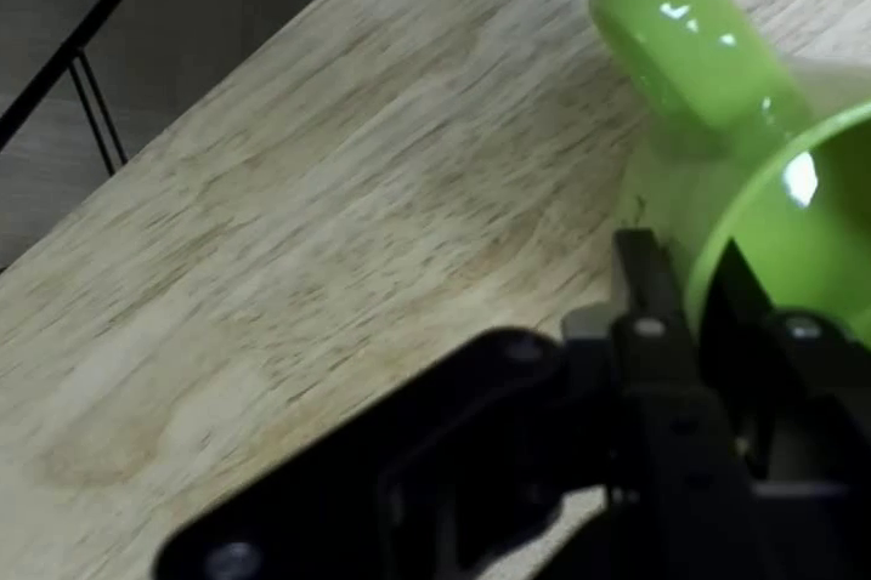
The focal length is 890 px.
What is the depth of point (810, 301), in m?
0.25
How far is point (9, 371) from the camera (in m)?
0.28
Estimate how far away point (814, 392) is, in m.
0.11
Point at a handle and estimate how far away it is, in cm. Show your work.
Position in the image: (694, 57)
Edge pixels: (645, 98), (746, 21)
Size in pixels = √((746 - 645)² + (98 - 21)²) = 127 px
Real size ≈ 2.5 cm
Depth = focal length × real size / size in pixels = 890 × 2.5 / 127 = 17.5 cm
